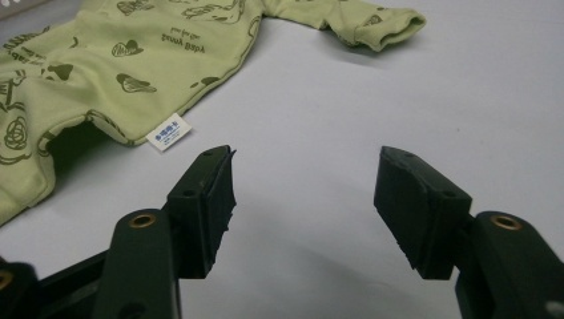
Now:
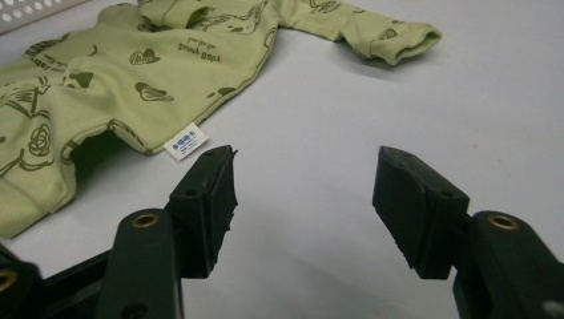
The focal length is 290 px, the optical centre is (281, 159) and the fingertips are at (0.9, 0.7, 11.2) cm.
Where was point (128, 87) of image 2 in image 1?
[109, 78]
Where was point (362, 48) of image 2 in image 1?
[346, 35]
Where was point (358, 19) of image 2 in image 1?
[343, 6]
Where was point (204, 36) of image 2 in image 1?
[187, 26]
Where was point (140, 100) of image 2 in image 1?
[122, 91]
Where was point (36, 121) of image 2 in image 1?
[12, 114]
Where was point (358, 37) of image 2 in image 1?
[342, 24]
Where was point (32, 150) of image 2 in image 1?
[8, 144]
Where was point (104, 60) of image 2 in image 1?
[85, 52]
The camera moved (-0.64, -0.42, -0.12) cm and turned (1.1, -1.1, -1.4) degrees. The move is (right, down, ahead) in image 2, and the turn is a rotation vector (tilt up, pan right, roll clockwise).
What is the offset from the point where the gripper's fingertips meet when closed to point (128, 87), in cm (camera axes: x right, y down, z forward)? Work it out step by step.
In image 1: (109, 78)
Lens distortion: small
Without the rotation = (109, 78) rotated by (-1.1, 1.1, 1.4) degrees = (119, 81)
Shift in x = 119 - 128 = -9 px, too small to triangulate
Depth by eye: about 22.2 cm
Right of the camera = (x - centre x) * depth / focal length = (128 - 281) * 22.2 / 290 = -11.7 cm
Down from the camera = (y - centre y) * depth / focal length = (87 - 159) * 22.2 / 290 = -5.5 cm
Offset = (right, down, depth) - fingertips = (-11.7, -5.5, 22.2) - (0.9, 0.7, 11.2) = (-12.6, -6.2, 11.0) cm
Would the fingertips close on that exact spot? no
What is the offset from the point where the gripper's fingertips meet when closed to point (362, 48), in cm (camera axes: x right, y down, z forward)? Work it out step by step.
In image 1: (346, 35)
Lens distortion: small
Without the rotation = (346, 35) rotated by (-1.1, 1.1, 1.4) degrees = (354, 43)
Shift in x = 354 - 362 = -8 px, too small to triangulate
Depth by eye: about 23.7 cm
Right of the camera = (x - centre x) * depth / focal length = (362 - 281) * 23.7 / 290 = 6.6 cm
Down from the camera = (y - centre y) * depth / focal length = (48 - 159) * 23.7 / 290 = -9.1 cm
Offset = (right, down, depth) - fingertips = (6.6, -9.1, 23.7) - (0.9, 0.7, 11.2) = (5.7, -9.8, 12.5) cm
Would the fingertips close on that exact spot? no
